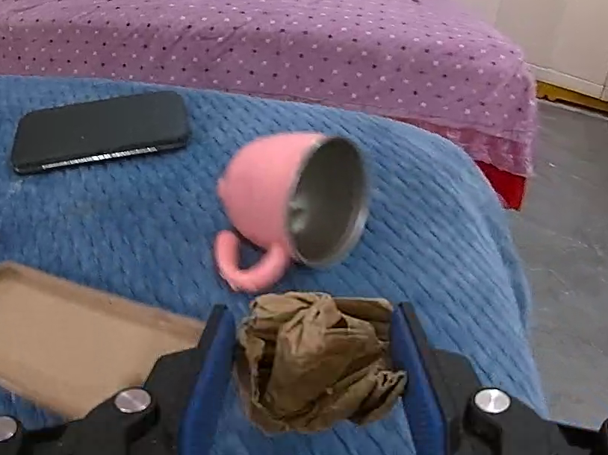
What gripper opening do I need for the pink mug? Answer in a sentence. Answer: The pink mug has a width of 0.089 metres.
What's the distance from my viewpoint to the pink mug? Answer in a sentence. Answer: The distance between the lens and the pink mug is 0.246 metres.
